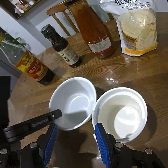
Q: Compared with the small dark sauce bottle @ (64, 48), is the white-and-yellow flour bag @ (135, 20) closer to the camera?
A: yes
Q: Hey, which is nearer the camera, point (102, 86) or the straight-walled white ceramic bowl @ (121, 113)?
A: the straight-walled white ceramic bowl @ (121, 113)
Q: How far into the scene is point (29, 70), counting from the camera? No need to be exact.
A: about 29 centimetres
Q: Point (99, 57) is further than point (9, 78) by how much? No need to be exact.
A: about 16 centimetres
Q: Order point (32, 42) and point (41, 127) by distance to the camera: which is closest?
A: point (41, 127)
Q: What's the camera depth reading for point (143, 100)? No need to be exact.
A: about 13 centimetres
